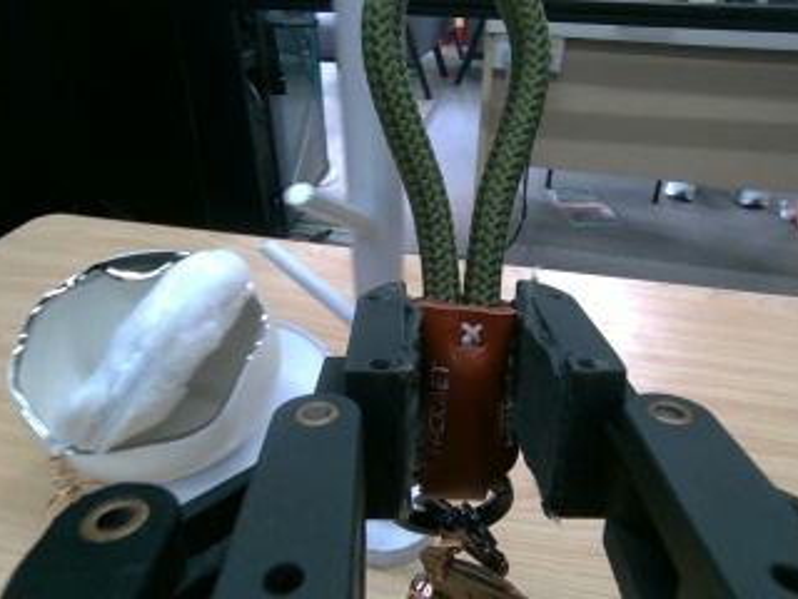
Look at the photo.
quick check: the tan leather charm at pixel <467, 448> or the fluffy white puff at pixel <175, 328> closer to cam?
The tan leather charm.
width of the fluffy white puff at pixel <175, 328> in centimetres?
~3.8cm.
Length of the fluffy white puff at pixel <175, 328> (longest side) in centimetres?
~11.2cm.
What is the direct line distance between the tan leather charm at pixel <467, 448> and the fluffy white puff at pixel <175, 328> in centimetres?
~18.7cm.
